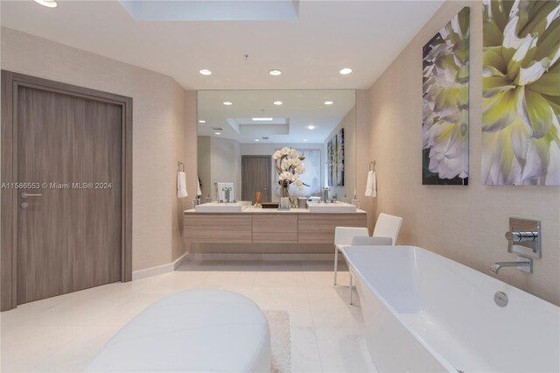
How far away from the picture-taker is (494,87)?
4.82 ft

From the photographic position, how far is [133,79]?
121 inches

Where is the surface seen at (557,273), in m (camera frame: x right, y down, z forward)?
(1.23, 0.39, 1.18)

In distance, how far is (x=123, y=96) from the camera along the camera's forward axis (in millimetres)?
3014

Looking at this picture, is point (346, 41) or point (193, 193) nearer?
point (346, 41)

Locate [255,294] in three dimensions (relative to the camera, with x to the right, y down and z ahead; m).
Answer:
(-0.25, 1.10, 2.70)

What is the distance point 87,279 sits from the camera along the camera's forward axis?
9.37ft

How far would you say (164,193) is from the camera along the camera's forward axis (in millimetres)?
3311

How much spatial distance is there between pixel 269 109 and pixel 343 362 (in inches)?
122

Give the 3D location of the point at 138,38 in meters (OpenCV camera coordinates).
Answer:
(-1.31, -1.38, 2.47)

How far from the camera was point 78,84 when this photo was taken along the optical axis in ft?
8.96

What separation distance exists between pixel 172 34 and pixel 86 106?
131 centimetres

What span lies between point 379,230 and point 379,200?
0.69 metres

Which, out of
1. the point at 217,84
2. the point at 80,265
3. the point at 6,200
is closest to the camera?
the point at 6,200

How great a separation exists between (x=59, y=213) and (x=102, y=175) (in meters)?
0.54

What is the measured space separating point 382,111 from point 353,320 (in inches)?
91.5

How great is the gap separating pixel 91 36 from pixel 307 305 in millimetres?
3202

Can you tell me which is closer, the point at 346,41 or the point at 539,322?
the point at 539,322

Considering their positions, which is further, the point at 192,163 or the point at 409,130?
the point at 192,163

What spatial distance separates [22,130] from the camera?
2.49m

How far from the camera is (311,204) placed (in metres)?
3.50

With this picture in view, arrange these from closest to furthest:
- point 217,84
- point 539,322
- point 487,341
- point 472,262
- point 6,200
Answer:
point 539,322
point 487,341
point 472,262
point 6,200
point 217,84

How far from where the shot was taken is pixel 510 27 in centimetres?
137
